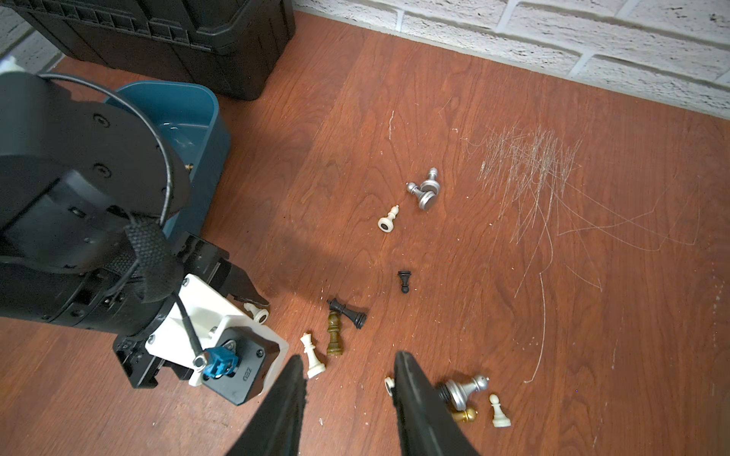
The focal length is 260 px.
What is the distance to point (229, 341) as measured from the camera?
0.167 meters

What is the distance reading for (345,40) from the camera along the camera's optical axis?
18.30 inches

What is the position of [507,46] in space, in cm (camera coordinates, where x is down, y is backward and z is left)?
(-27.6, -42.4, -25.7)

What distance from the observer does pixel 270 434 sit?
0.061 metres

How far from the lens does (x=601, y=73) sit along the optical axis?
413mm

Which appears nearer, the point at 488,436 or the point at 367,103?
the point at 488,436

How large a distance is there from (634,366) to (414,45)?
51.5cm

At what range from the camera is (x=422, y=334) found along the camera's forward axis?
0.285 metres

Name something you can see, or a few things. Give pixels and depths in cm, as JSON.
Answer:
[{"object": "white pawn", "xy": [498, 412], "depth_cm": 24.9}]

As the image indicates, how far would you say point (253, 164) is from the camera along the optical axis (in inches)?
14.50

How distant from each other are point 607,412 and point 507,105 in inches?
15.00

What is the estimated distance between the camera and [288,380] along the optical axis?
79mm

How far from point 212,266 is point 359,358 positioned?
0.574ft

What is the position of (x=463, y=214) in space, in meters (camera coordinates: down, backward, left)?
(-0.013, -0.334, -0.144)

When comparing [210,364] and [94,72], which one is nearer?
[210,364]

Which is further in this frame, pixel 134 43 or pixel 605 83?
pixel 605 83

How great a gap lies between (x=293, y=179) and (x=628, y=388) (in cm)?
43.7

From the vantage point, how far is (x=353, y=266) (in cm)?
31.4
